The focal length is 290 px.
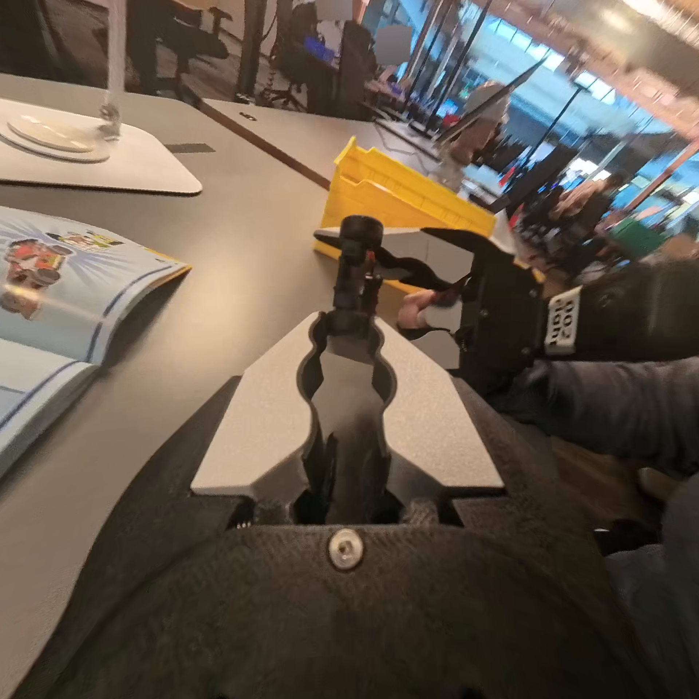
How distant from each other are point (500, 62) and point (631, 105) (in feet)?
6.717

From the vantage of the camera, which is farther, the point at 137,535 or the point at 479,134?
the point at 479,134

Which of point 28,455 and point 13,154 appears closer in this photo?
point 28,455

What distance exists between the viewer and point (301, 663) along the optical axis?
3.9 centimetres

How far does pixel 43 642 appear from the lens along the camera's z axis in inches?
4.01

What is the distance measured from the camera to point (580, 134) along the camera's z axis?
183.99 inches

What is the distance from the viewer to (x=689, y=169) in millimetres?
4454

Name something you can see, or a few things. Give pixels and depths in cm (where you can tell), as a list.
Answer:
- grey table (234, 226): 33.3 cm
- wheel (360, 226): 13.2 cm
- vehicle (355, 280): 13.6 cm
- open picture booklet (75, 287): 16.6 cm
- yellow bin (397, 196)

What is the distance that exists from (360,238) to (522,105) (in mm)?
6734

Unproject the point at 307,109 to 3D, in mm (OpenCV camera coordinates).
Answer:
(-507, -2868, 3508)

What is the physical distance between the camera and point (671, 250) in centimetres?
316.9

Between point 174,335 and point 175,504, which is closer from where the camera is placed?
point 175,504

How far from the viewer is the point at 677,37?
3.739m

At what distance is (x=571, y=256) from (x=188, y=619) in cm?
520.7

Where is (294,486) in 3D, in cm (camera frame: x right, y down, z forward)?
(-1.3, 3.2, 6.9)

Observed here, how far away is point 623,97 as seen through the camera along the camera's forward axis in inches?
172.11

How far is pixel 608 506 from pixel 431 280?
6.016ft

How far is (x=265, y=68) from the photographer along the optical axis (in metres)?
3.550
